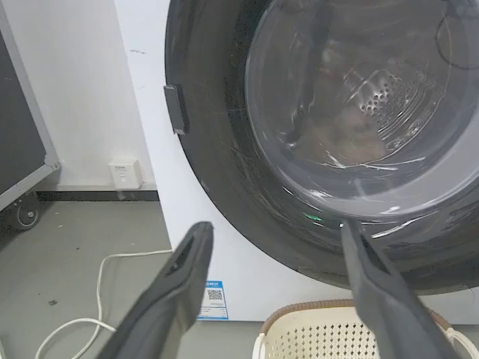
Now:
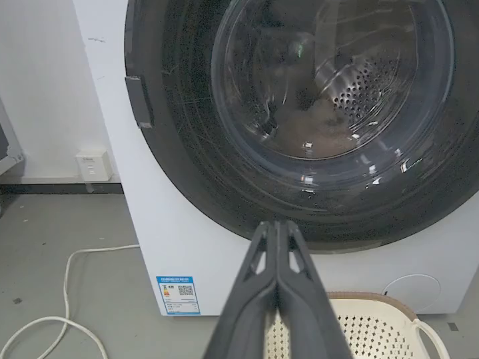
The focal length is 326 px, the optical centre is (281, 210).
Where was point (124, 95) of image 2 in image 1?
[162, 104]
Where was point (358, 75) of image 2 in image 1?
[385, 83]
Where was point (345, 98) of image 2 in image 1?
[372, 106]
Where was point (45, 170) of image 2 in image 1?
[79, 178]
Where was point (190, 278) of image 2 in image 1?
[220, 283]
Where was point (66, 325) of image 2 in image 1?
[99, 327]
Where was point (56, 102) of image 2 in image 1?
[91, 113]
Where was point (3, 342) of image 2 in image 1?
[39, 341]
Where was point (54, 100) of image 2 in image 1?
[90, 111]
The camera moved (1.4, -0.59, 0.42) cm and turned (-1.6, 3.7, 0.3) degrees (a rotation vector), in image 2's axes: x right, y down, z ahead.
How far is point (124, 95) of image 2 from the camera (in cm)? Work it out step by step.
In image 1: (162, 104)
Lens distortion: small
Corrected for the turn = (162, 104) rotated by (1.6, -3.7, -0.3) degrees = (136, 92)
Parallax in x = 136 - 124 = 12 px
Pixels from centre = 136 - 281 = -145 px
Depth = (focal length * move right - pixels from centre * move ahead) / parallax = (326 * 1.4 - (-145) * 0.42) / 12 = (456.4 - (-60.9)) / 12 = 517.3 / 12 = 43.1 cm
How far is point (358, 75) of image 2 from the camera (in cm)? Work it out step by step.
In image 1: (385, 83)
Lens distortion: small
Corrected for the turn = (385, 83) rotated by (1.6, -3.7, -0.3) degrees = (363, 74)
Parallax in x = 363 - 358 = 5 px, too small to triangulate
Depth: about 44.9 cm
